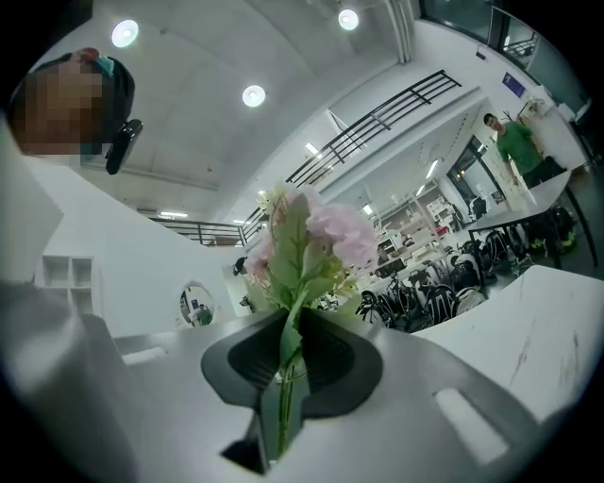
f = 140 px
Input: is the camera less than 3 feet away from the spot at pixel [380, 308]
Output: Nope
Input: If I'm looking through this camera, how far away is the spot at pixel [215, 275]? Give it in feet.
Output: 6.4
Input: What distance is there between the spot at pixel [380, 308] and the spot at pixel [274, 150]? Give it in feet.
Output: 15.5
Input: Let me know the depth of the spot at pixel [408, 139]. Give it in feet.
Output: 6.4
